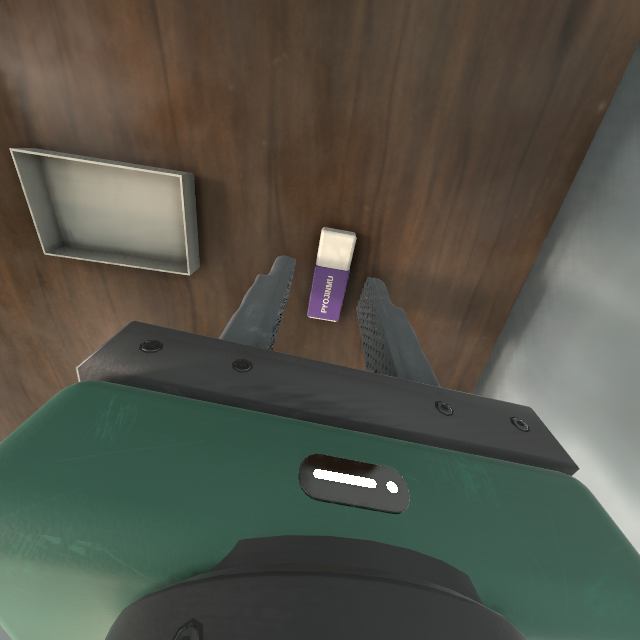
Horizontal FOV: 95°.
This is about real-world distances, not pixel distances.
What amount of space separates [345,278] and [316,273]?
0.019 meters

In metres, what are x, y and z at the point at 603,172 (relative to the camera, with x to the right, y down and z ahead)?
(0.168, -0.087, 0.174)

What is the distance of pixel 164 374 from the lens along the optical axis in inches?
2.39

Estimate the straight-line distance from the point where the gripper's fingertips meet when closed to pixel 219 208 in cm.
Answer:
8.3

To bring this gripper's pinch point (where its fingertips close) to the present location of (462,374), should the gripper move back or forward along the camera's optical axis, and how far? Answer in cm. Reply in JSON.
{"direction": "forward", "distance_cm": 5.8}

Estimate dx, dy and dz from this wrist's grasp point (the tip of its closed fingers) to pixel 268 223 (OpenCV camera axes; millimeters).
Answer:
(-38, -40, 4)

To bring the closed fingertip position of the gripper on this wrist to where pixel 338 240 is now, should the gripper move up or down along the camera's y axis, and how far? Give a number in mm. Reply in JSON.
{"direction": "up", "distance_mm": 27}

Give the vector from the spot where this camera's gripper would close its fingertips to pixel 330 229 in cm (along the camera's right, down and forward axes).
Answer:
(0.2, -3.4, -0.2)

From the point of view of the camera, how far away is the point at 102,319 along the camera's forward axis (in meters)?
0.229

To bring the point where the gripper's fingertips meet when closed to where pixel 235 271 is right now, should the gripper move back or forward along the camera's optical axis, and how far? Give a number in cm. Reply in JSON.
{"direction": "forward", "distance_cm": 2.1}

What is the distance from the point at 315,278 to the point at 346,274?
0.020 m

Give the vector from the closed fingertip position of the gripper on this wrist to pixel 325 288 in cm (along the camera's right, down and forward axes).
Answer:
(-0.1, 0.1, 1.2)

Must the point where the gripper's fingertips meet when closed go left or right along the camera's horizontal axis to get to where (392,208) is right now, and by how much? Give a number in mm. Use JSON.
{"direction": "right", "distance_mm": 40}

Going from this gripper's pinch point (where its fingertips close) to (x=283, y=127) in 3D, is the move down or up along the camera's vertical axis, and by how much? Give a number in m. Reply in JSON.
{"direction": "up", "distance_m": 0.085}

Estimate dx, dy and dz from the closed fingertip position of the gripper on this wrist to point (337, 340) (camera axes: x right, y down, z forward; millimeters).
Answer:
(9, 38, 46)

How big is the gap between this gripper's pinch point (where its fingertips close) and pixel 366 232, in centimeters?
4.3

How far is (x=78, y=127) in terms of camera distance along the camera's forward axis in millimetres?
166

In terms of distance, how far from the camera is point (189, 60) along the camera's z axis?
0.150 m

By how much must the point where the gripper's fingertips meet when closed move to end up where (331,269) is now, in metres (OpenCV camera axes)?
(0.003, -0.011, 0.005)

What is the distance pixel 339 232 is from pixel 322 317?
59 millimetres
